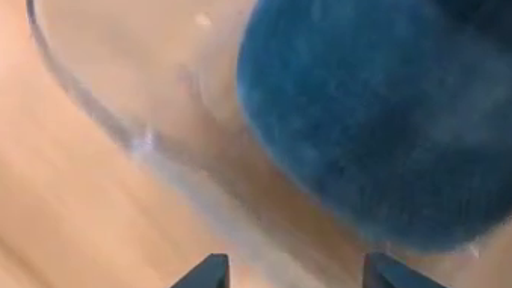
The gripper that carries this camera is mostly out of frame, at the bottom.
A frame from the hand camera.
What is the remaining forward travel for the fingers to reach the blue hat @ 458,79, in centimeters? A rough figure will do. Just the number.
6
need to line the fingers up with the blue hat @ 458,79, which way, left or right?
right
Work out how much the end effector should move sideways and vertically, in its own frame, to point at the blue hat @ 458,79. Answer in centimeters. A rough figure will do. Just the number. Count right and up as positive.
5, 4
